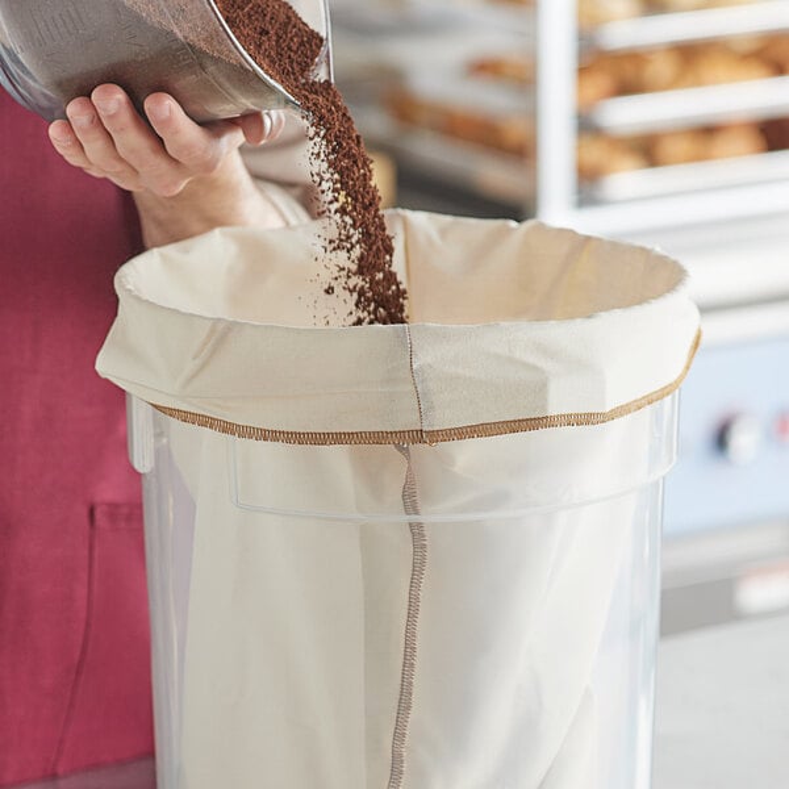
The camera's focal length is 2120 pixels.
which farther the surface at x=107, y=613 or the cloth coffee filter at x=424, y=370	surface at x=107, y=613
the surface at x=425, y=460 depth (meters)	1.2
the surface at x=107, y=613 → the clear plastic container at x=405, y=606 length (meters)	0.5
